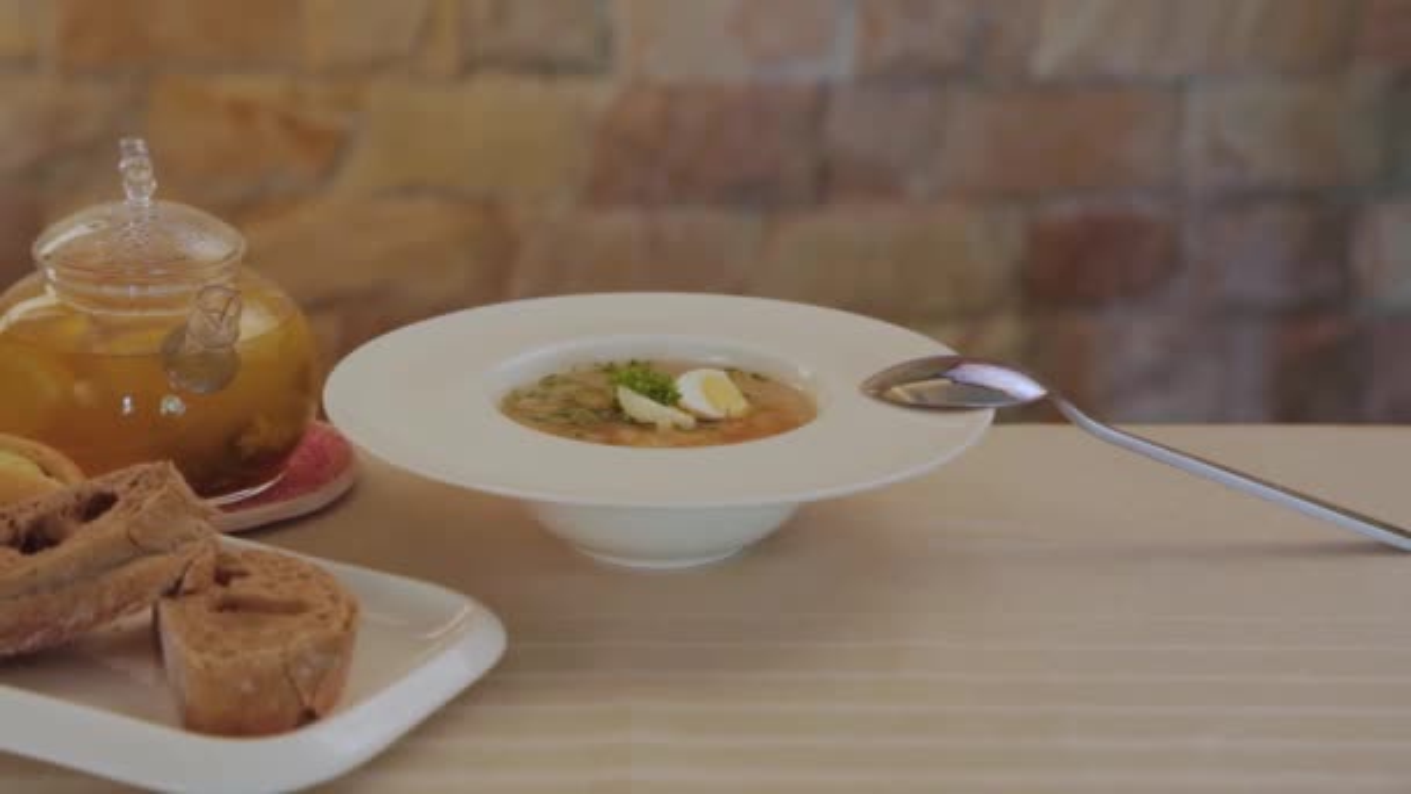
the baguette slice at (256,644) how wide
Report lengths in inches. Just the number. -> 2.5
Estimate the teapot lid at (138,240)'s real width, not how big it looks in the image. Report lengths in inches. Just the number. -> 3.4
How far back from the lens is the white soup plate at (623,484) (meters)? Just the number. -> 0.947
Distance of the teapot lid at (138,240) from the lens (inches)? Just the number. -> 41.3
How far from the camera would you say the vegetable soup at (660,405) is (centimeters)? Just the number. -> 104.1
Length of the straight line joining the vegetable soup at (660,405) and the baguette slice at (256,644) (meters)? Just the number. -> 0.234
